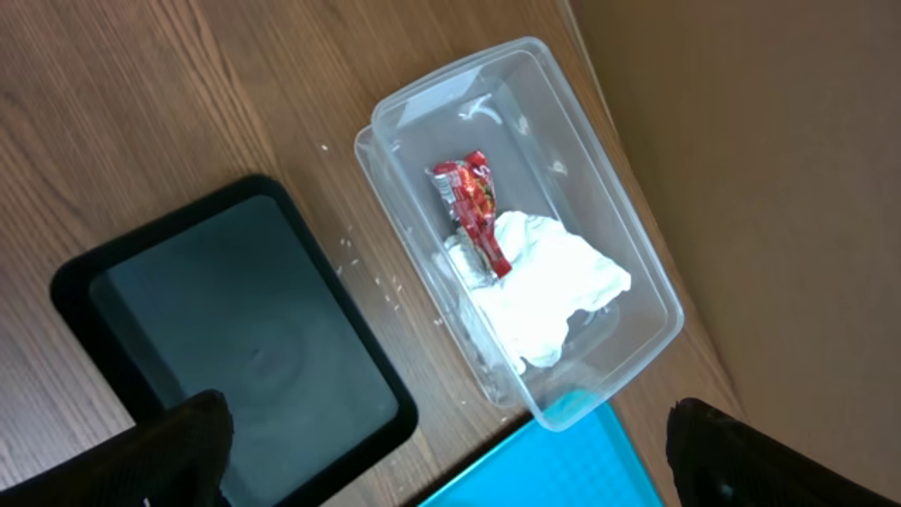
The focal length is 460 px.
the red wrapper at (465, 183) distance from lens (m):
0.463
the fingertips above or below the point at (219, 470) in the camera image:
above
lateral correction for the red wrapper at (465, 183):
right
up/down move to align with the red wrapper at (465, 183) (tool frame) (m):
down 0.067
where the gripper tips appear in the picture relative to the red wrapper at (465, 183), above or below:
below
